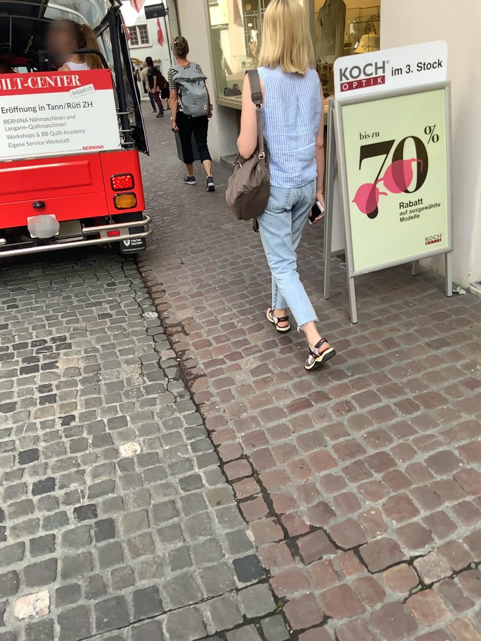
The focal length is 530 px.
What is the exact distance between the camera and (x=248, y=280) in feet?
11.9

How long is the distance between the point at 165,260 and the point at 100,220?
0.58 metres

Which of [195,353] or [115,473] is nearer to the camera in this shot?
[115,473]

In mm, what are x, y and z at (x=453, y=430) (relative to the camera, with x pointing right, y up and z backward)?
(833, -456, -2068)

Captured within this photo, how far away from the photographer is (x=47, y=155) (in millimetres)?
3490

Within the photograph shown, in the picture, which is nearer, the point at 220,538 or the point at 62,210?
the point at 220,538

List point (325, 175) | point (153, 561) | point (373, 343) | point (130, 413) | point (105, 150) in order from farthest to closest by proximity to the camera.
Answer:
point (105, 150), point (325, 175), point (373, 343), point (130, 413), point (153, 561)

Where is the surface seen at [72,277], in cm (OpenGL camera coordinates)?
(-124, 26, -396)

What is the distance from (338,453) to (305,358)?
2.15ft

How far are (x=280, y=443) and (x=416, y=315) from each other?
119 centimetres

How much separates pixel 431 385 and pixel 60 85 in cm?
285

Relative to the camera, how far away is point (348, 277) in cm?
288

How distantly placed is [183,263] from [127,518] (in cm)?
241

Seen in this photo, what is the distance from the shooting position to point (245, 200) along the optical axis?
2.32 meters

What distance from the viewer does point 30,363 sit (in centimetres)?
287

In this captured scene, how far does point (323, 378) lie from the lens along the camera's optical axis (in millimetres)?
2506

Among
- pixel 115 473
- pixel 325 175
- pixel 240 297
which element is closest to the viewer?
pixel 115 473

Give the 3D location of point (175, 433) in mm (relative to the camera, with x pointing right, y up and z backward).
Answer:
(-276, -516, -2293)

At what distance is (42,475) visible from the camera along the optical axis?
2.08 m

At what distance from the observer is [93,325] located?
323cm

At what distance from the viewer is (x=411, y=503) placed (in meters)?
1.81

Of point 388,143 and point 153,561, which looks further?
point 388,143

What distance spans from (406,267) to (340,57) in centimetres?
140
